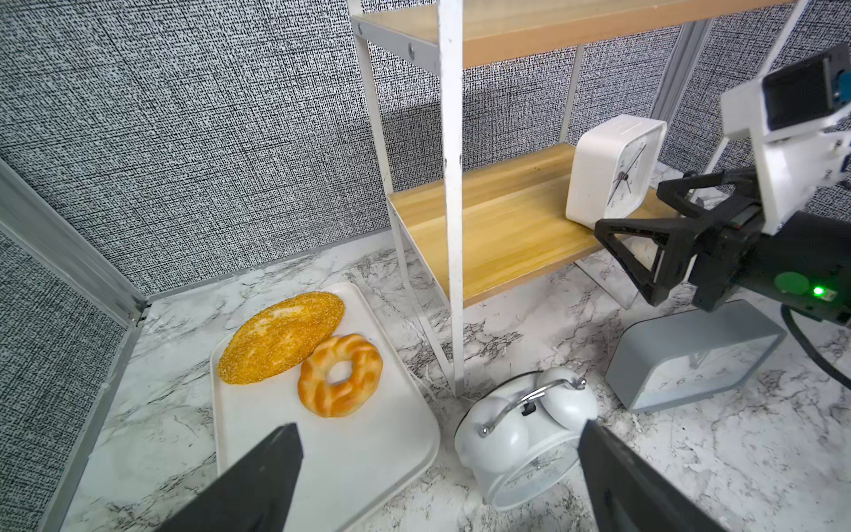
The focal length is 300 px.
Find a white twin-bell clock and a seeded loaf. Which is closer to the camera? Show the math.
White twin-bell clock: pixel (524, 437), depth ≈ 21.3 cm
Seeded loaf: pixel (280, 338), depth ≈ 37.5 cm
Comparison: 21.3 < 37.5
Closer to the camera: white twin-bell clock
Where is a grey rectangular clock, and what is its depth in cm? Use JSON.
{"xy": [690, 360], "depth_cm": 27.6}
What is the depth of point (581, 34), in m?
0.162
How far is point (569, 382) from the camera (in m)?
0.231
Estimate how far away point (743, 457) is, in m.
0.300
